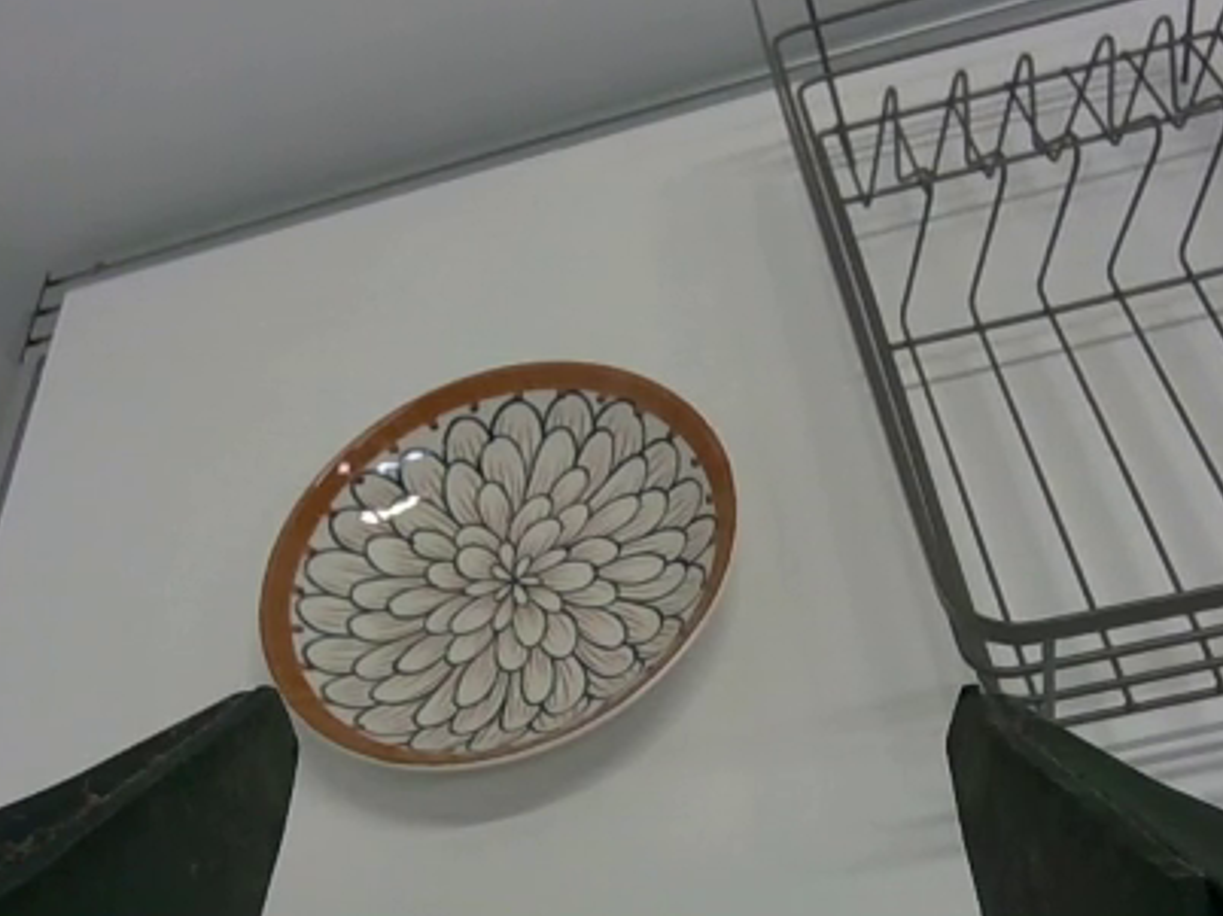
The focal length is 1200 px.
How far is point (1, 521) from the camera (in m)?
0.63
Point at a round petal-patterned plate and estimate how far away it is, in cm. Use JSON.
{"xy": [512, 555], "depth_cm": 52.2}
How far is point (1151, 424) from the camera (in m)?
0.49
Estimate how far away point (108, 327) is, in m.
0.72
